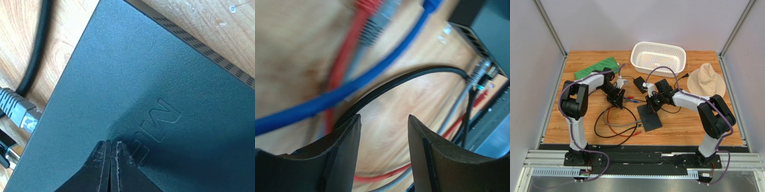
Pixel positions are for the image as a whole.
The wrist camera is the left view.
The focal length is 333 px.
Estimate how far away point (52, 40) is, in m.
0.184
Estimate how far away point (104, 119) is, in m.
0.150
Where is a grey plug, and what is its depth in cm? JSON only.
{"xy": [19, 110], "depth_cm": 18.3}
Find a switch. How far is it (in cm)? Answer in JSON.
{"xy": [174, 94], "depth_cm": 13.3}
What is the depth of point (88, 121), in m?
0.154
